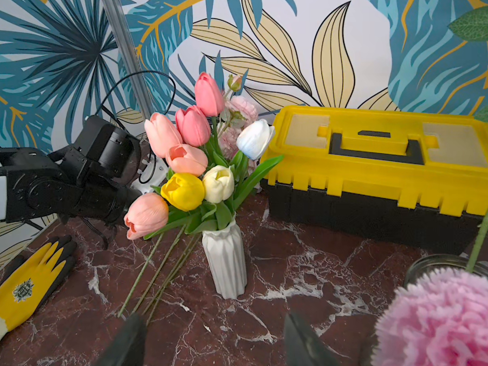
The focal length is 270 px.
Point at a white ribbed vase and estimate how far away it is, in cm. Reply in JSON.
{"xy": [223, 242], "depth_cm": 38.7}
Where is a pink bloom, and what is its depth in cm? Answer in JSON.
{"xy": [193, 128], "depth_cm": 30.0}
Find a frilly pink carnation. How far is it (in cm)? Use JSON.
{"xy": [477, 352], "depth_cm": 11.1}
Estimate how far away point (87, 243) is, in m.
0.624
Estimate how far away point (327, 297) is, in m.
0.467
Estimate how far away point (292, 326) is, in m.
0.088
